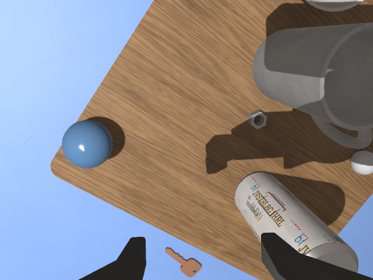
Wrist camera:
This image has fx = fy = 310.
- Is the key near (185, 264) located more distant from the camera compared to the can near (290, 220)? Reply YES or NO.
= YES
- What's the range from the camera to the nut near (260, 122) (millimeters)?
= 319
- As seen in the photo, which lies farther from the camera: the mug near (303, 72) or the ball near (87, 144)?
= ball
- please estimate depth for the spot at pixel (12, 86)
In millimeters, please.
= 271
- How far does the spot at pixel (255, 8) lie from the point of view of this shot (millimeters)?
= 288
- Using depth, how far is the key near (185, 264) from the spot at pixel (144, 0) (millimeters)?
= 280
